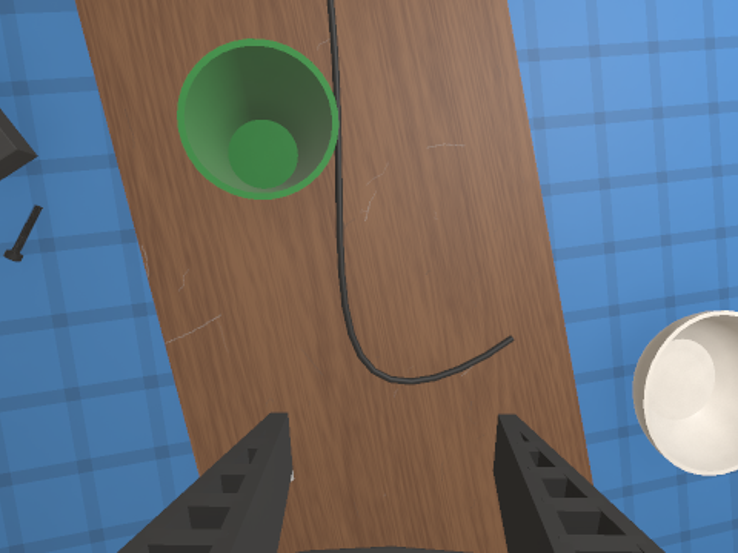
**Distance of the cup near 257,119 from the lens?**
Roughly 353 millimeters

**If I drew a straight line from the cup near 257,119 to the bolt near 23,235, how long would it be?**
Roughly 155 millimeters

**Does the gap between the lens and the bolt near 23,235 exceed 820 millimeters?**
No

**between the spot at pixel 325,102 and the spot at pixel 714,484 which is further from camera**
The spot at pixel 714,484

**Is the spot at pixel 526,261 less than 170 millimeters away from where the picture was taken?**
No

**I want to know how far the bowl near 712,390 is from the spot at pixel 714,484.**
Roughly 78 millimeters

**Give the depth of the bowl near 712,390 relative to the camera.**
Roughly 427 millimeters

